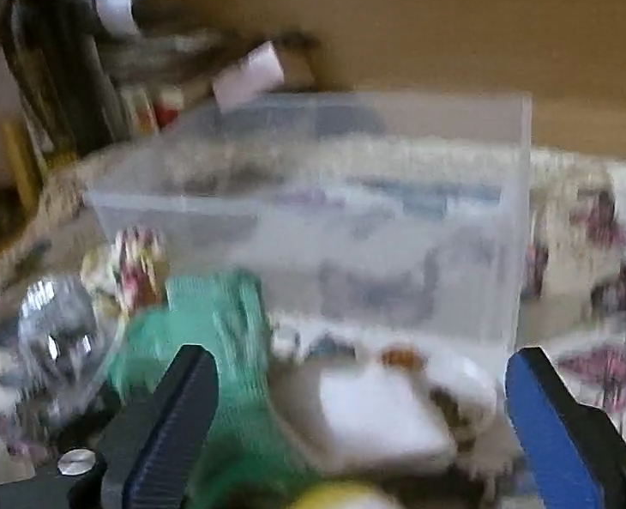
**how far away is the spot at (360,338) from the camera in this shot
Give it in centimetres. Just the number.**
26.9

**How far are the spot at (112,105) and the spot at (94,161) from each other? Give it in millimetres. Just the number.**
80

